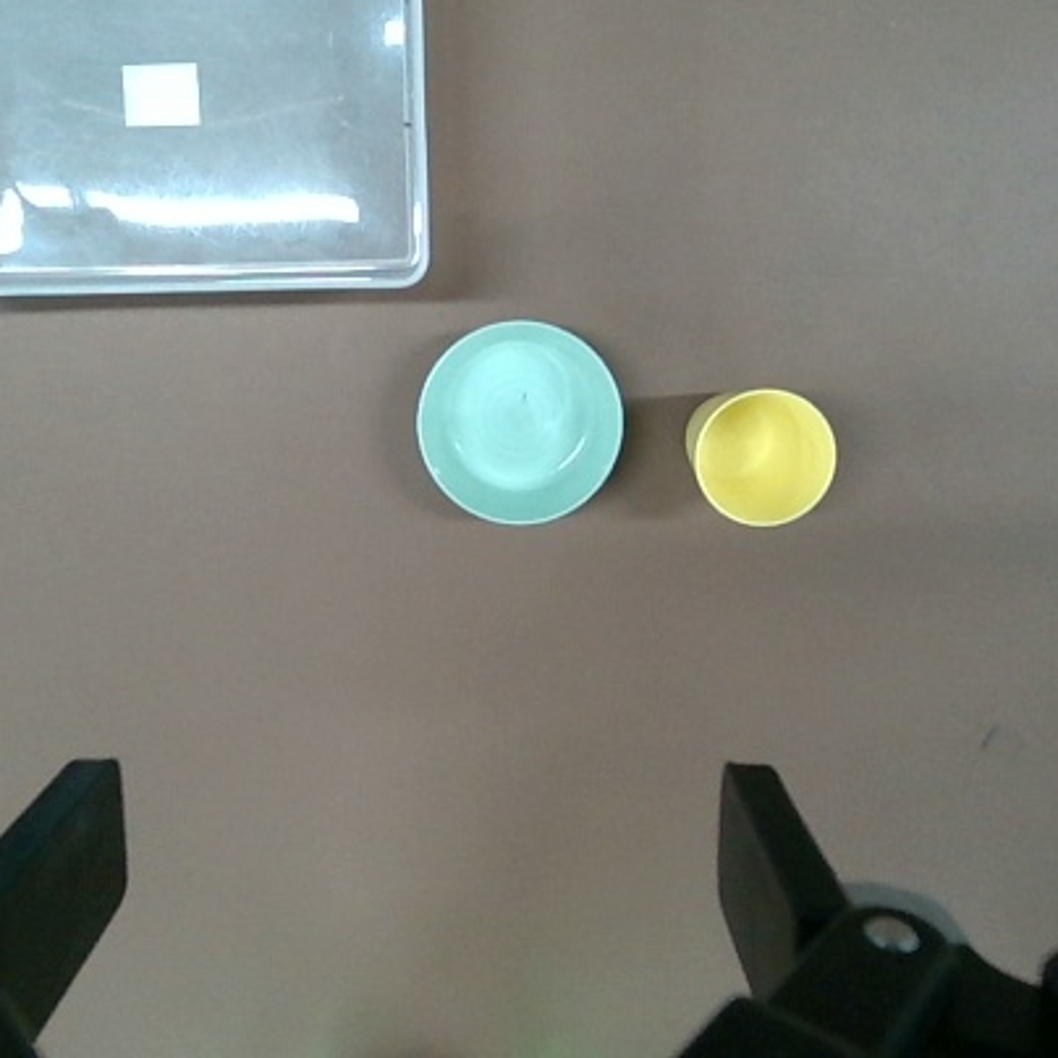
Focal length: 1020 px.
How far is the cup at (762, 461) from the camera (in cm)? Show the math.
Actual span ≈ 7.9 cm
Endpoints: (762, 391), (762, 525)
Apparent span = 525 - 391 = 134 px
Depth = focal length * actual span / apparent span = 1020 * 7.9 / 134 = 60.1 cm
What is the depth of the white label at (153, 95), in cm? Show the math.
Actual span ≈ 4.4 cm
Endpoints: (123, 97), (196, 93)
Apparent span = sqrt((196 - 123)^2 + (97 - 93)^2) = 73 px
Depth = focal length * actual span / apparent span = 1020 * 4.4 / 73 = 61.5 cm
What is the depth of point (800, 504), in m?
0.56
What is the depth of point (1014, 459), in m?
0.64
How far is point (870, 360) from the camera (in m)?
0.63
